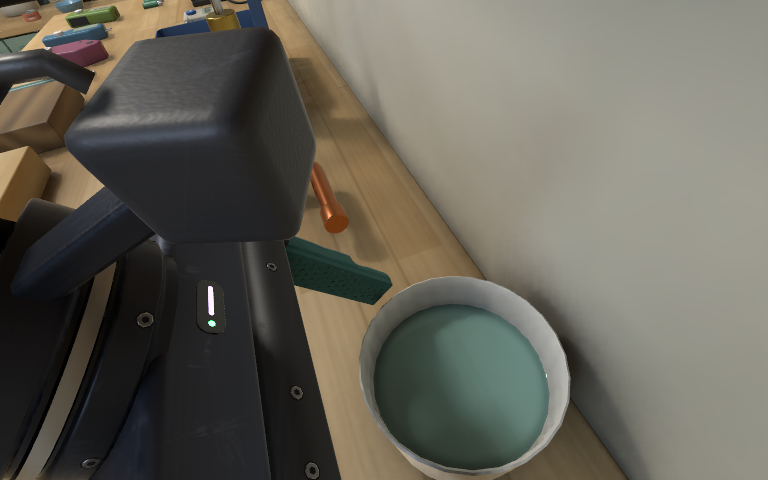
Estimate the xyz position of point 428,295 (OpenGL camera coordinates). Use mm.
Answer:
(28, -34, -233)

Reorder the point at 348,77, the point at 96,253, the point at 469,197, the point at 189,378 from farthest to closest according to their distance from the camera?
the point at 348,77 → the point at 469,197 → the point at 189,378 → the point at 96,253

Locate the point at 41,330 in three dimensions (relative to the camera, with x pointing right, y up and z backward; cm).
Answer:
(-6.4, -1.7, -7.1)

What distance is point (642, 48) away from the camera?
4.64 inches

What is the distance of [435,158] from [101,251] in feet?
0.92

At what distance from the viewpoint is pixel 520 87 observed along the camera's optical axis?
18.1 cm

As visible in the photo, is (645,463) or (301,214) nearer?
(301,214)

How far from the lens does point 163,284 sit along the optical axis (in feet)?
0.31

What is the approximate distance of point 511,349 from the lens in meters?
0.22

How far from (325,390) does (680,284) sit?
202 millimetres

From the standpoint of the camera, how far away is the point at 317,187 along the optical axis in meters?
0.34

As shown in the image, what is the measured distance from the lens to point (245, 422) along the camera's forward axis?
0.295ft

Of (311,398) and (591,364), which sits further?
(591,364)

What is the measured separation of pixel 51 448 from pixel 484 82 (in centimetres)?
22.3

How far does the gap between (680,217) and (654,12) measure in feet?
0.21

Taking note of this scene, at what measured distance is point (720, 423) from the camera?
13.5cm

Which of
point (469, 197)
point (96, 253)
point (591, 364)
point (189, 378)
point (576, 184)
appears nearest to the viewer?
point (96, 253)

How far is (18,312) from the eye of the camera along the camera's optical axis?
6.9cm

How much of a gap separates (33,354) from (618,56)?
175 mm

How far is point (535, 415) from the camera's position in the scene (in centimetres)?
19.1

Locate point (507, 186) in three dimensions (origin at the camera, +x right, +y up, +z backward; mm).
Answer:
(73, 32, -222)

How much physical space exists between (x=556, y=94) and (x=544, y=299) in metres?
0.12

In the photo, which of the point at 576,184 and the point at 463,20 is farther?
the point at 463,20
